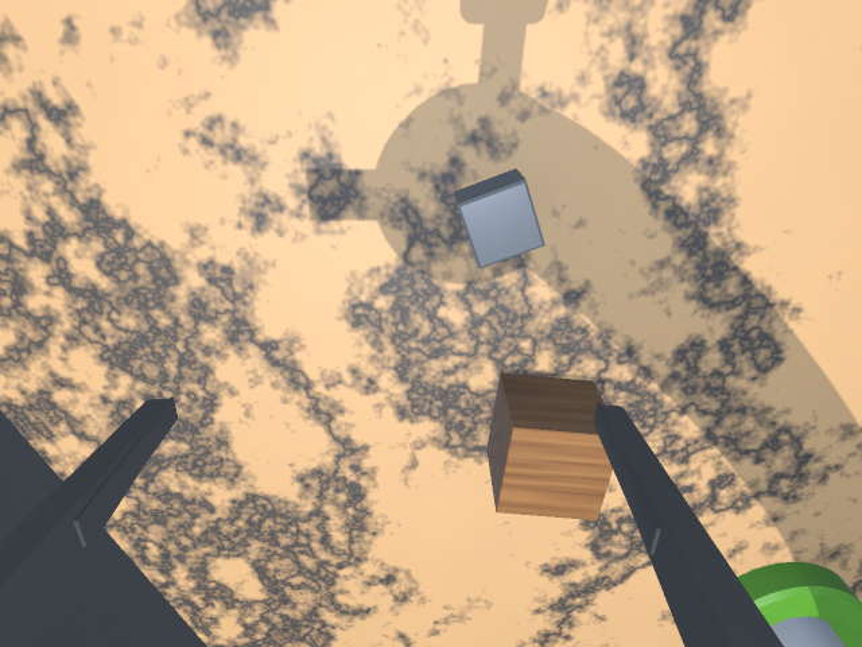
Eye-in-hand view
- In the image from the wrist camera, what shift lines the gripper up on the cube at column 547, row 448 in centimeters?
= right by 5.9 and down by 8.0
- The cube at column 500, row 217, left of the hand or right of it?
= right
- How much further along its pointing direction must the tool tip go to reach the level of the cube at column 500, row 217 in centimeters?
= 10.9
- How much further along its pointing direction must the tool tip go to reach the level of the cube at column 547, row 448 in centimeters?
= 8.8
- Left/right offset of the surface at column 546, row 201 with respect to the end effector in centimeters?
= right by 5.9
